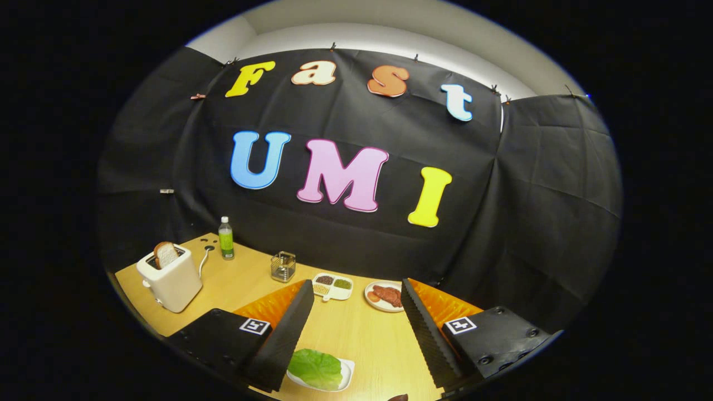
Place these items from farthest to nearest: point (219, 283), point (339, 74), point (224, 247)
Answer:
1. point (339, 74)
2. point (224, 247)
3. point (219, 283)

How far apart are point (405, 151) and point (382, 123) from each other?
173 millimetres

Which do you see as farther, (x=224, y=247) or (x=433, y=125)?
(x=433, y=125)

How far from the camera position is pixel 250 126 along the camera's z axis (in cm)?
69.5

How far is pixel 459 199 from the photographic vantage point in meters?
0.79

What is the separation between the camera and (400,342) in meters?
0.36

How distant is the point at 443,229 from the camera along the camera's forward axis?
0.82 m

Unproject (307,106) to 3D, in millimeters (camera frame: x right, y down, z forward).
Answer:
(-248, -533, 693)

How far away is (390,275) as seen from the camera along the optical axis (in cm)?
84.5

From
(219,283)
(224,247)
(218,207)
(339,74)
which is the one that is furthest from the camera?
(218,207)

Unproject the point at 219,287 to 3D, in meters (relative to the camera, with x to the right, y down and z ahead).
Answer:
(-0.491, 0.315, 0.422)

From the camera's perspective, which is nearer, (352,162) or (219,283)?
(219,283)

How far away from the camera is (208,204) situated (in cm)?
76.5

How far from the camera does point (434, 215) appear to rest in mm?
805

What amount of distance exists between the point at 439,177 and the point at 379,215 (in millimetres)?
340

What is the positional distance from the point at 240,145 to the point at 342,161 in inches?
21.04

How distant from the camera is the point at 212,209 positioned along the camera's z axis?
0.77 metres

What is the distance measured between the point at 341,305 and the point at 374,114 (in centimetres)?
87.6

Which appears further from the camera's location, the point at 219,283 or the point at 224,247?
the point at 224,247

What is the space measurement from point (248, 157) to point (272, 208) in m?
0.31

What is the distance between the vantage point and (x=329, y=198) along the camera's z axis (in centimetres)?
76.9

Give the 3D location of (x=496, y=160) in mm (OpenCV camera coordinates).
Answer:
(719, -292, 750)

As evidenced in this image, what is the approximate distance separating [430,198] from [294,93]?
0.87m
